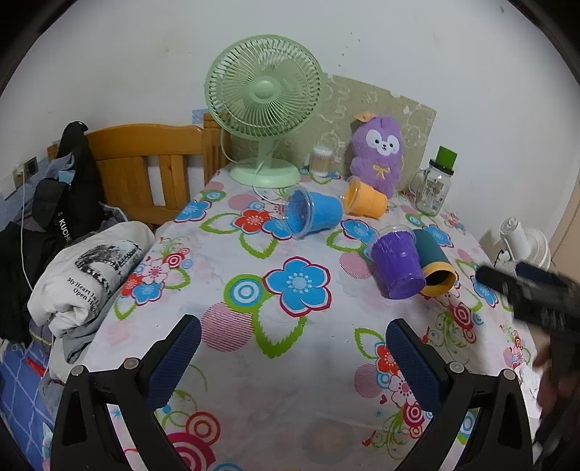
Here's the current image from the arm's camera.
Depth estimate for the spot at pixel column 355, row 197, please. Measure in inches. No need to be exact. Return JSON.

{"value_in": 16}

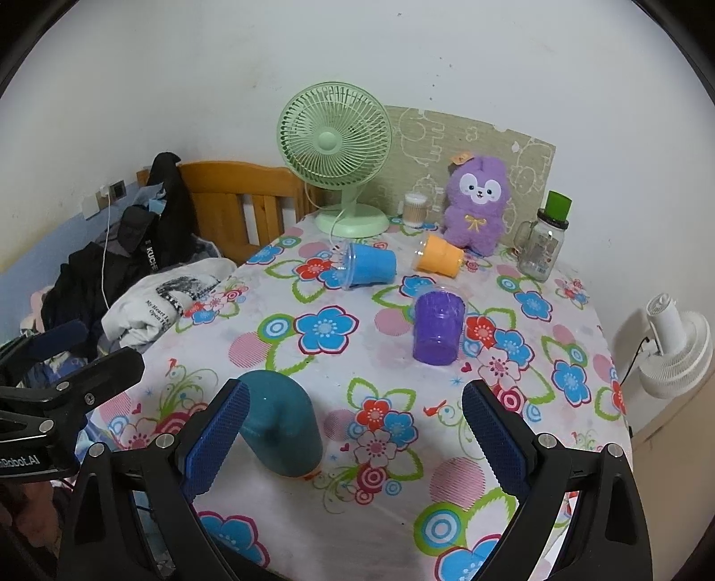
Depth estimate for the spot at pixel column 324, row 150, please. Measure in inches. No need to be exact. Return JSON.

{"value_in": 17}

